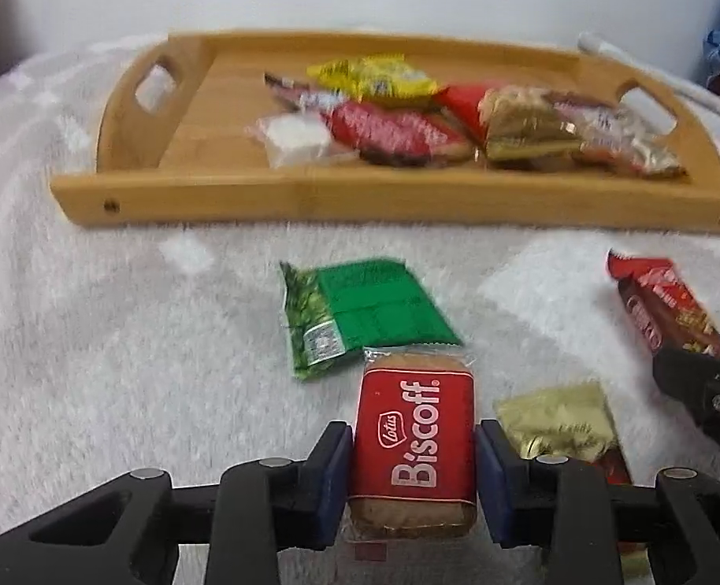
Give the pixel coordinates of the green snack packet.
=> column 358, row 313
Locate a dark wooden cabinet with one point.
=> Dark wooden cabinet not found
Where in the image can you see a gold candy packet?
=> column 559, row 423
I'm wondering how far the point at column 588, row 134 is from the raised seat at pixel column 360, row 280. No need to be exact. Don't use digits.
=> Not in view
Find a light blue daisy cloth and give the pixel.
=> No light blue daisy cloth in this image
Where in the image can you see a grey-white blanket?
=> column 27, row 349
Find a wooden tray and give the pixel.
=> column 406, row 203
